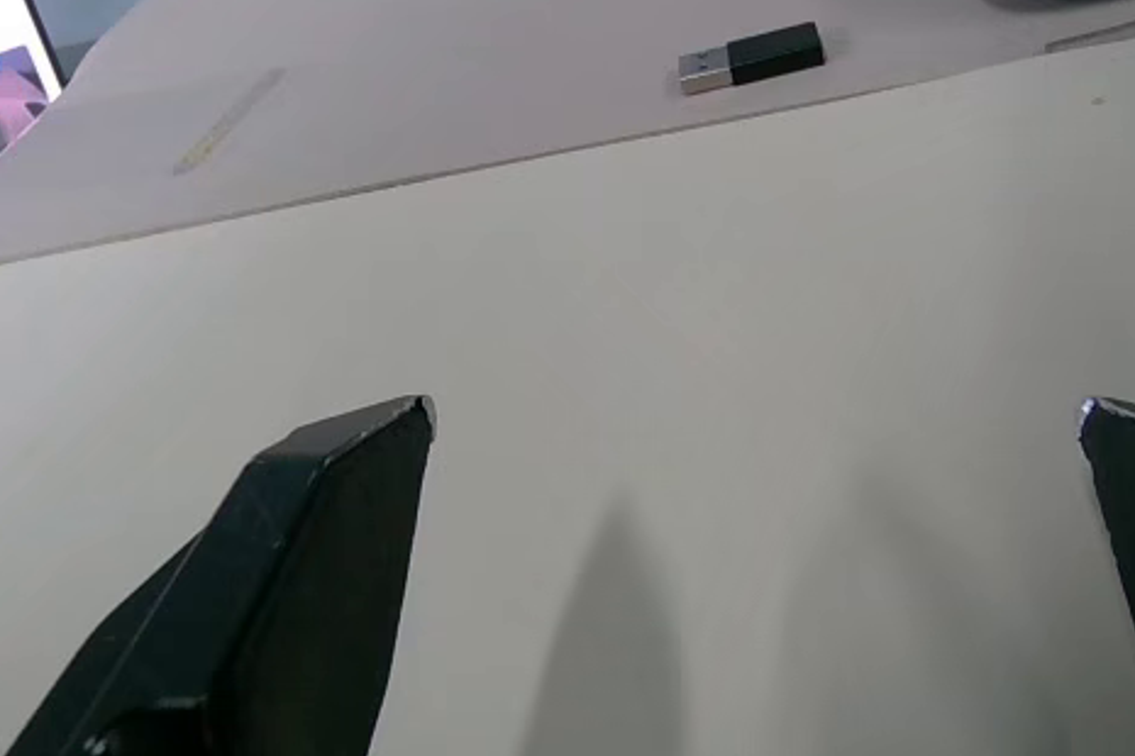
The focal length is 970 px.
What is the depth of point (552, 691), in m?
0.124
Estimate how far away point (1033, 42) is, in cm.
21.6
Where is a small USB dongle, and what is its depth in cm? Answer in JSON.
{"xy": [787, 49], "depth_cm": 22.9}
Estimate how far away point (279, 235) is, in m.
0.243
